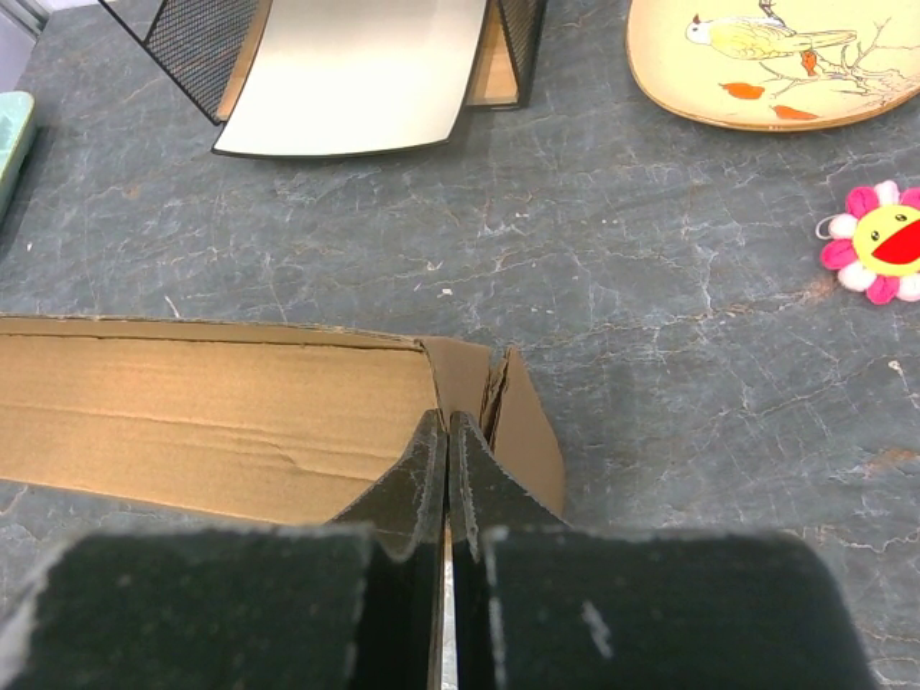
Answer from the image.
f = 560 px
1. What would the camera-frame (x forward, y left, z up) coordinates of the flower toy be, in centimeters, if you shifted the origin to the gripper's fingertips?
(15.5, -23.0, 7.5)
